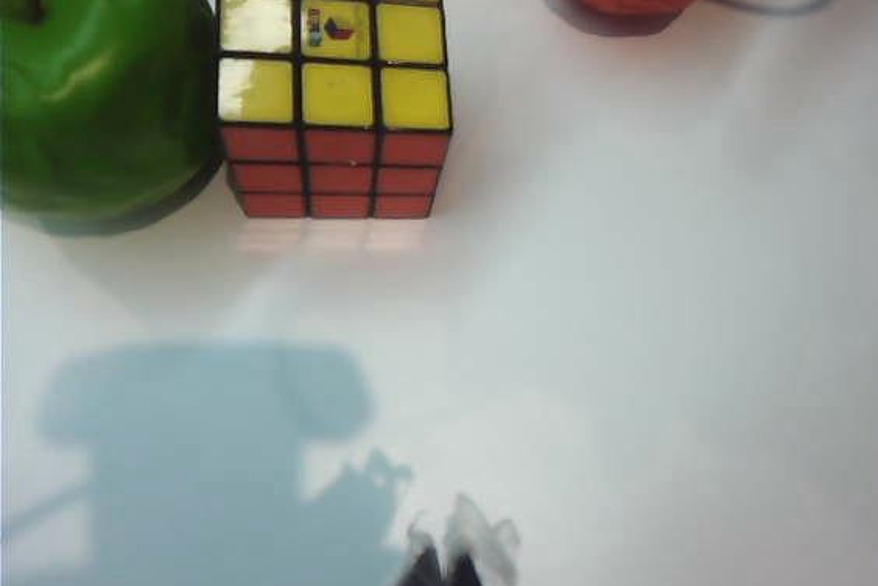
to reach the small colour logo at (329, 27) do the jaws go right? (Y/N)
N
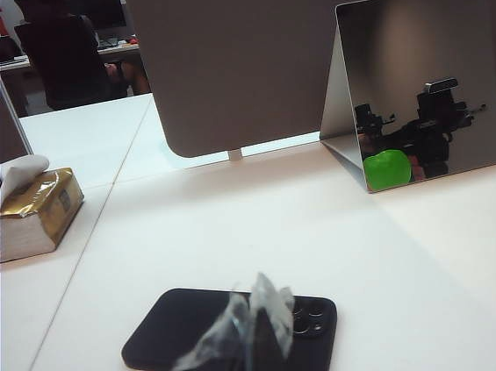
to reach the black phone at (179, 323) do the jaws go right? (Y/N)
N
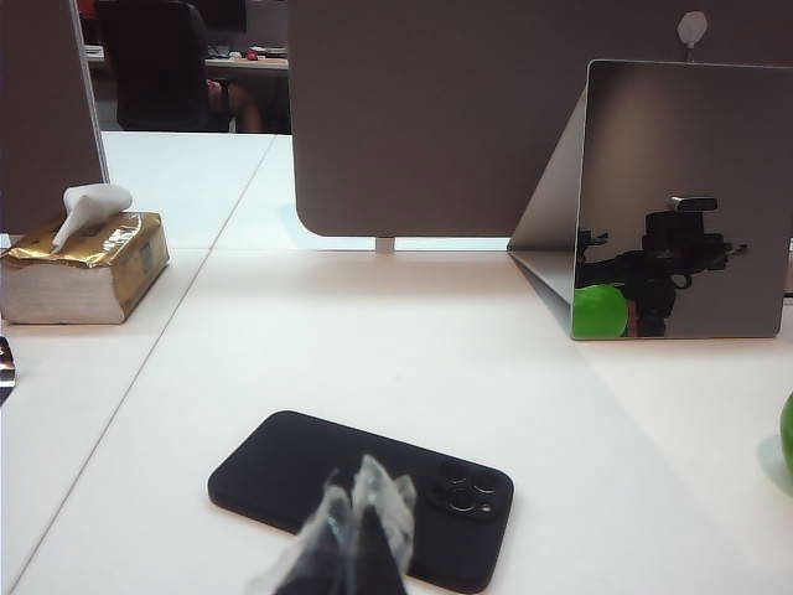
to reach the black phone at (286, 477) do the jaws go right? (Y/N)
N
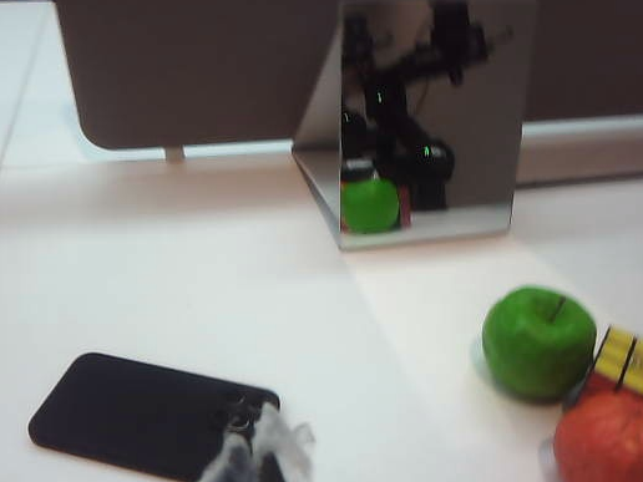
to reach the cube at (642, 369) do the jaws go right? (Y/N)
Y
